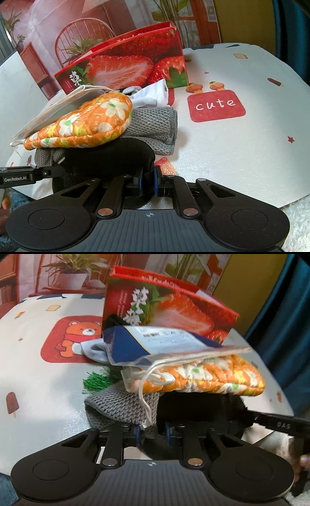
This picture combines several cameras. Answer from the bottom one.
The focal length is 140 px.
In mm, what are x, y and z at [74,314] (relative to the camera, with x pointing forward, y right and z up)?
(296, -199, 173)

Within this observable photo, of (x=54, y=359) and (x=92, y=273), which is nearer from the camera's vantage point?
(x=54, y=359)

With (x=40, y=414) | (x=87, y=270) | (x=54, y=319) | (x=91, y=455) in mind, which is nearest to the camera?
(x=91, y=455)

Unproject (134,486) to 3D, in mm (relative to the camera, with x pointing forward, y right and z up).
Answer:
(44, -7, -39)

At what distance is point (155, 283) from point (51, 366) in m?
0.213

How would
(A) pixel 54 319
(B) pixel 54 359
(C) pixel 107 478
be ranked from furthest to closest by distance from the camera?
(A) pixel 54 319
(B) pixel 54 359
(C) pixel 107 478

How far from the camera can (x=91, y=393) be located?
181 mm

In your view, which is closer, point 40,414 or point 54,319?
point 40,414

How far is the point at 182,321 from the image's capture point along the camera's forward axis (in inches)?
10.23

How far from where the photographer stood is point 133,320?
0.793ft

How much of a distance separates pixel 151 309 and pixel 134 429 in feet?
0.693

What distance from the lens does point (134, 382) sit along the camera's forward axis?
9.3 centimetres

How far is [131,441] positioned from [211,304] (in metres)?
0.277

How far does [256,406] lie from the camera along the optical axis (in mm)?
296

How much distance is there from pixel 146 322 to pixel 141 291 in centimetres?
6.1

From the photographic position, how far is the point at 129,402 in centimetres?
11.4

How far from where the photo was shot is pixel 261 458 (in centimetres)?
4.9

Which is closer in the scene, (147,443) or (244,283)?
(147,443)

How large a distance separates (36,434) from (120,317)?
22.2cm

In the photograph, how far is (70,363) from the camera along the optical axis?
199mm

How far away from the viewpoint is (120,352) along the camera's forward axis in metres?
0.131

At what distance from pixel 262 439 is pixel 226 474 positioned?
0.281 m

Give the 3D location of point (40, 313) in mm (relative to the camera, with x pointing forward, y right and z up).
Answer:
(265, -306, 187)
